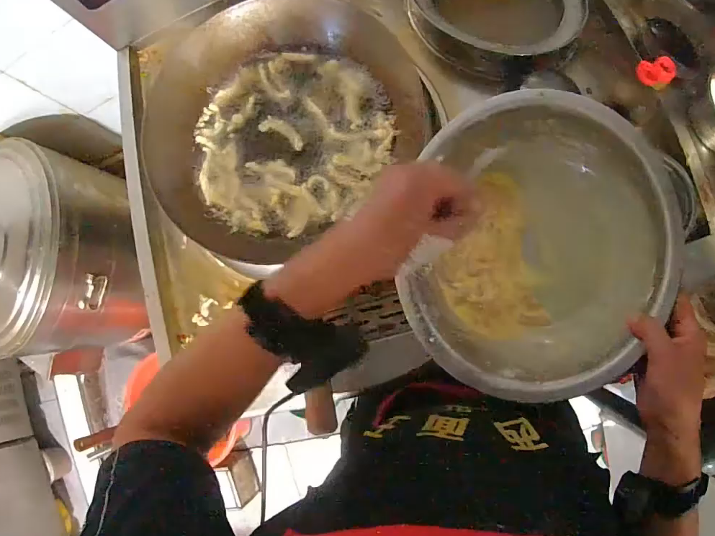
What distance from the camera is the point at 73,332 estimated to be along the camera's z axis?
3.044 ft

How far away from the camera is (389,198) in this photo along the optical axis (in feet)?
1.021

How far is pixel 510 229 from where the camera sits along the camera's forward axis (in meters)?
0.508

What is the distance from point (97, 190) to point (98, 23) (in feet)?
1.223

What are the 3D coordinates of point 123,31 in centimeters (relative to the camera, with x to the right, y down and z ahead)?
(-44.2, -46.7, 68.1)

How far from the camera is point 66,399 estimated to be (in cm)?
137.6

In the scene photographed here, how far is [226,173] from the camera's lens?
2.019 ft

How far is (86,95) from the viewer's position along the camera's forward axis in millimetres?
984

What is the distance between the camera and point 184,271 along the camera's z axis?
69.5cm

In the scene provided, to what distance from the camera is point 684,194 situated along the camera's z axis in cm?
56.0

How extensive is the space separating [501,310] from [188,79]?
59.4cm

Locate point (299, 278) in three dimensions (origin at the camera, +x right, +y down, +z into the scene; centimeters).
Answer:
(-4.2, 0.7, 31.8)

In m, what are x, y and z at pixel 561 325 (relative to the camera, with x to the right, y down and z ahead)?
(0.227, 0.062, 0.452)

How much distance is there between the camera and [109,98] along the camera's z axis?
1.010 m
